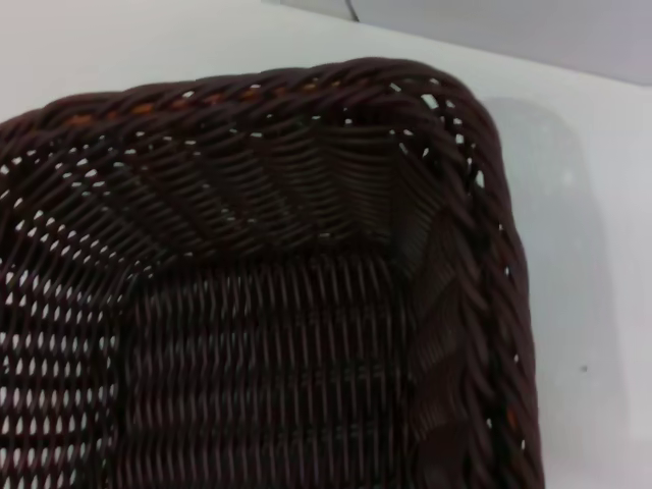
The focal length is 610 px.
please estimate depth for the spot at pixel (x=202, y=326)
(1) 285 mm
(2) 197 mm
1
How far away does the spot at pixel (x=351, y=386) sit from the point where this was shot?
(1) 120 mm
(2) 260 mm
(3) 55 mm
2
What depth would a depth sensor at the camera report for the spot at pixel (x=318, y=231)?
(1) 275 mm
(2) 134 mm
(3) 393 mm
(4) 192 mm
1
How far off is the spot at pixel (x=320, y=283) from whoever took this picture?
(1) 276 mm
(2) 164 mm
1
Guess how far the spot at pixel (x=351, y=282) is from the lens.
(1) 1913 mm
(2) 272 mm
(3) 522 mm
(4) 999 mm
2
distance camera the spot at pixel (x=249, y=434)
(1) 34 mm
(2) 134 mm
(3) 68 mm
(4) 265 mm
4
